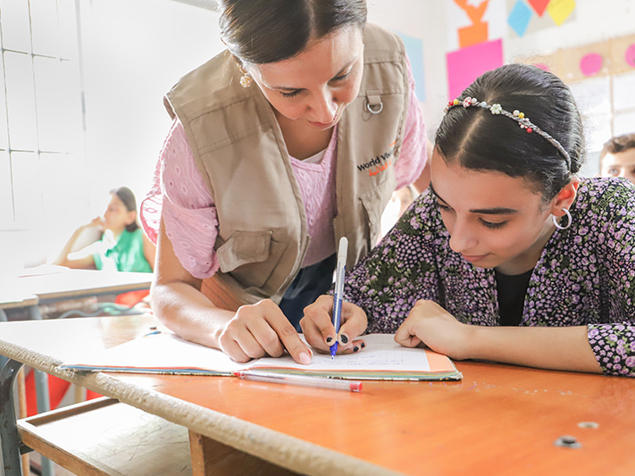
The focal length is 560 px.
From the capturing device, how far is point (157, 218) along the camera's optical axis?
4.16 ft

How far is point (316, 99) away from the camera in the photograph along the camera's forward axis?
89cm

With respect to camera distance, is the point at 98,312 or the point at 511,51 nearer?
the point at 98,312

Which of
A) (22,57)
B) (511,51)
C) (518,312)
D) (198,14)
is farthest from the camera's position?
(511,51)

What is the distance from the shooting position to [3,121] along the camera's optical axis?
2.38 meters

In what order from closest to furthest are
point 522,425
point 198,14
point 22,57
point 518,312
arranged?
point 522,425 < point 518,312 < point 22,57 < point 198,14

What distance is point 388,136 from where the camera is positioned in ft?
4.05

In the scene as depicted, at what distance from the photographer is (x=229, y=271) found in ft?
3.94

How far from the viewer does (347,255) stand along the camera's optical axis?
1280 millimetres

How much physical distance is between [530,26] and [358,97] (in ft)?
10.0

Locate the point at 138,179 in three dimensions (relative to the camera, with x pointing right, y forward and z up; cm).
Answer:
(-93, 293, 30)

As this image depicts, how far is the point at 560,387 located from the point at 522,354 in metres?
0.11

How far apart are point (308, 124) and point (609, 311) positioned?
656 millimetres

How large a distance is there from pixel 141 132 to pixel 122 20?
55 centimetres

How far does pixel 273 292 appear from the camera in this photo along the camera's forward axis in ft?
4.02

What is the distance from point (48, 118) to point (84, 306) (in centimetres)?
87

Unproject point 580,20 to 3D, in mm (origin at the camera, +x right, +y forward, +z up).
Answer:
(1624, 3484, 1338)

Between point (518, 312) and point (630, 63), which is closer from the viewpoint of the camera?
point (518, 312)

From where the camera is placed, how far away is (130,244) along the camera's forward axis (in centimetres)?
300

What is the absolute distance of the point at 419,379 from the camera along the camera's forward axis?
0.72 m

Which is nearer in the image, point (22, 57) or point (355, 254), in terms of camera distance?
point (355, 254)

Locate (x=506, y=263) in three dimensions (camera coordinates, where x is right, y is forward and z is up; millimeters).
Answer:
(363, 1082, -50)

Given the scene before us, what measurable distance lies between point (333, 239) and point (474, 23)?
3.29 meters
